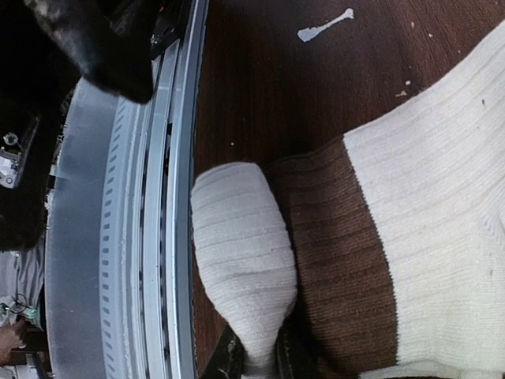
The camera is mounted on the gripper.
1. The distance from the gripper fingertips to the cream sock near (245, 253) is what? Tell me briefly.
From the end effector fingertips to the cream sock near (245, 253) it is 1.4 inches.
2. The distance from the gripper fingertips to the small white marking near (305, 35) is what? Tell me briefly.
From the end effector fingertips to the small white marking near (305, 35) it is 5.3 inches.
